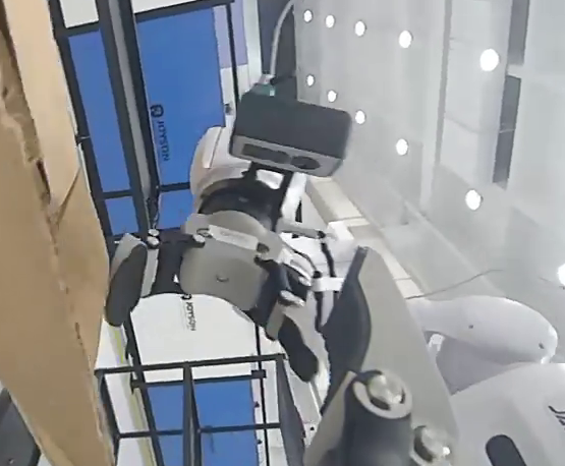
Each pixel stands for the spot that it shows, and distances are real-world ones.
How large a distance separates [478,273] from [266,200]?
229.12 inches

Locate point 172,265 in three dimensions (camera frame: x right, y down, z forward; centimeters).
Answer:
(-7.2, 2.2, 32.9)

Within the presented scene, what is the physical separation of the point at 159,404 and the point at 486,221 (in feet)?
12.720

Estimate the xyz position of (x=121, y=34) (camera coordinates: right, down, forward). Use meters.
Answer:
(-0.355, -0.464, 1.076)

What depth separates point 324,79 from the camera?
6.749 m

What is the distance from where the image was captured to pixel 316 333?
30.1 centimetres

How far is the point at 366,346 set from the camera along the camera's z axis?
0.364 feet

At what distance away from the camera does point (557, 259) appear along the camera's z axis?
533.5 cm

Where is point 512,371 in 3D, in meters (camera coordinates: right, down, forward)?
(0.216, 0.134, 0.552)

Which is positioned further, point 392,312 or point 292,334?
point 292,334

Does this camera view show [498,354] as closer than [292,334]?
No

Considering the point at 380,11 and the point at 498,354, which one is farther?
the point at 380,11

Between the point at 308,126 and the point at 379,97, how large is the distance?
6.552m

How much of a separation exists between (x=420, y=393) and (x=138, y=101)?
4.292ft

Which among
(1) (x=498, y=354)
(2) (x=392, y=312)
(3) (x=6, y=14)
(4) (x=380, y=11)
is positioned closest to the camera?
(2) (x=392, y=312)

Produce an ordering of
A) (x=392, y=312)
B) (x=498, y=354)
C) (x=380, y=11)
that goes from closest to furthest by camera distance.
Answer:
(x=392, y=312) < (x=498, y=354) < (x=380, y=11)

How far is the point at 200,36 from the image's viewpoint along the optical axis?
117.03 inches

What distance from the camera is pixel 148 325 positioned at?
3799 mm

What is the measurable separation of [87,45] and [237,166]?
2922 mm

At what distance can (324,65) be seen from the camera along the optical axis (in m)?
6.691

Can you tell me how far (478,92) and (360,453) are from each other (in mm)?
5931

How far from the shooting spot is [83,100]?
3.027 meters

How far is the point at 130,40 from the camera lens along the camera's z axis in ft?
3.945
